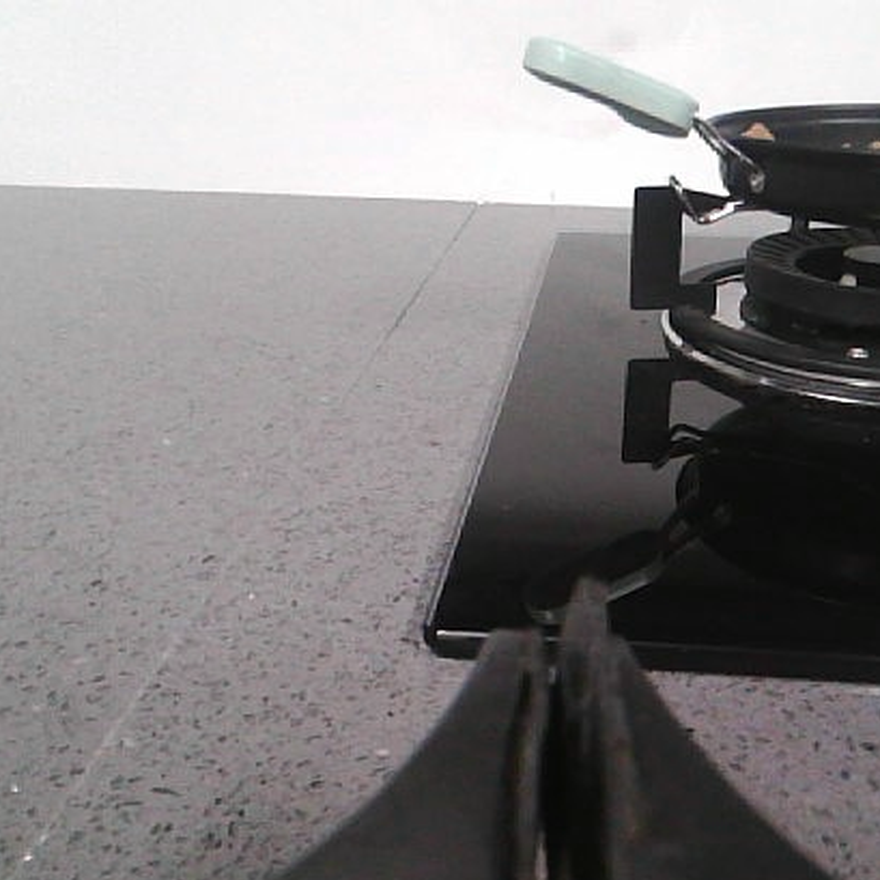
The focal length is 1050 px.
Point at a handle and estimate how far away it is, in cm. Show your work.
Location: (655, 106)
Endpoints: (525, 50), (691, 121)
Size in pixels = √((691 - 525)² + (121 - 50)²) = 181 px
Real size ≈ 6.2 cm
Distance = focal length × real size / size in pixels = 1050 × 6.2 / 181 = 36.0 cm
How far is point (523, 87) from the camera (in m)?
0.684
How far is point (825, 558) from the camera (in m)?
0.286
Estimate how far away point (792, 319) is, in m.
0.413
